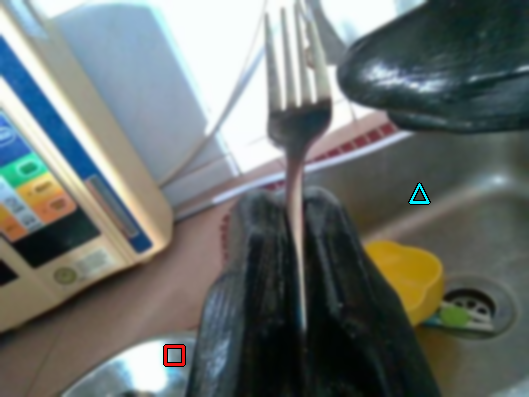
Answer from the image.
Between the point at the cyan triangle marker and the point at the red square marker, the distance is 383 millimetres.
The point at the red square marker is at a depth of 208 millimetres.
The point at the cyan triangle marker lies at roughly 462 millimetres from the camera.
